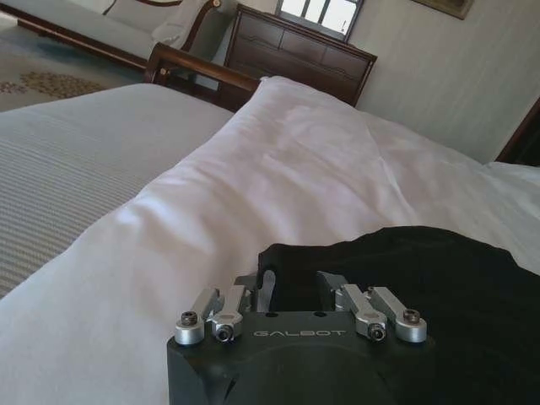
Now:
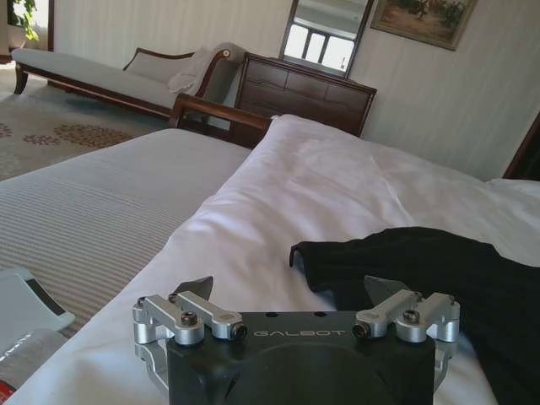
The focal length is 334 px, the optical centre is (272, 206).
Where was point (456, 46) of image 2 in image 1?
[465, 15]
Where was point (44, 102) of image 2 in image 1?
[12, 44]
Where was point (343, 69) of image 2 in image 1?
[343, 32]
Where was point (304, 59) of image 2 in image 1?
[303, 18]
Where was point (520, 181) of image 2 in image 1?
[518, 166]
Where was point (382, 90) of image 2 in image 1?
[382, 58]
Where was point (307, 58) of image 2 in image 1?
[306, 17]
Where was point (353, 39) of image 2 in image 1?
[356, 1]
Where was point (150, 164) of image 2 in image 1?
[112, 122]
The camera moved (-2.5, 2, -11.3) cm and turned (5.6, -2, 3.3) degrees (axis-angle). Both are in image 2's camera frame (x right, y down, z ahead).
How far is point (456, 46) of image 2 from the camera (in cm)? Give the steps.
Same point in image 1: (465, 15)
Lens distortion: small
Corrected for the turn = (465, 15) rotated by (-5.6, 2, -3.3) degrees = (460, 42)
Disparity in x = 460 - 456 = 4 px, too small to triangulate
Estimated depth ≈ 300.9 cm
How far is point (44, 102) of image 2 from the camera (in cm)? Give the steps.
Same point in image 1: (12, 44)
Lens distortion: small
Corrected for the turn = (12, 44) rotated by (-5.6, 2, -3.3) degrees = (32, 100)
Disparity in x = 32 - 44 = -12 px
Pixels from centre = 32 - 272 = -240 px
Depth = (focal length * move right - pixels from centre * move ahead) / disparity = (334 * (-2.5) - (-240) * (-11.3)) / (-12) = (-835 - 2712) / (-12) = -3547 / (-12) = 295.6 cm
